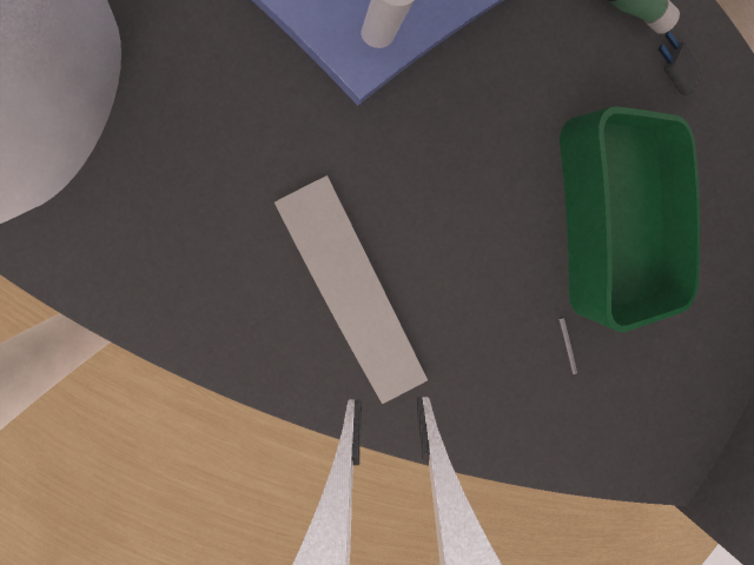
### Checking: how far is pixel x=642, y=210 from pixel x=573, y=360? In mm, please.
123 mm.

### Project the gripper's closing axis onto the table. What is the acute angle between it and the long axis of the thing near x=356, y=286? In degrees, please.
66 deg.

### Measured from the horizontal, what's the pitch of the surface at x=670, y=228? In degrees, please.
90 deg.

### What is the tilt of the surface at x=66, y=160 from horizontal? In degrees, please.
79 deg.

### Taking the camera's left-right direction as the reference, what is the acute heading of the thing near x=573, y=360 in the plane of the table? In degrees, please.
65 deg.

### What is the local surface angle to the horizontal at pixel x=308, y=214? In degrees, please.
0 deg.

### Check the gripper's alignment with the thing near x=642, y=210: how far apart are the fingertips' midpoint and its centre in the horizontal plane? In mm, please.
199 mm.

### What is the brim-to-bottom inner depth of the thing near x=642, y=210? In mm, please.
35 mm.

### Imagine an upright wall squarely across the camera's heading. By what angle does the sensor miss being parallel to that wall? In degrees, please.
76 deg.

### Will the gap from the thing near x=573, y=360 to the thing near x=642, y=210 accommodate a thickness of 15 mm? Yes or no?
No.

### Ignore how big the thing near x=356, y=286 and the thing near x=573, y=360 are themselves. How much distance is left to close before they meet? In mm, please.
98 mm.

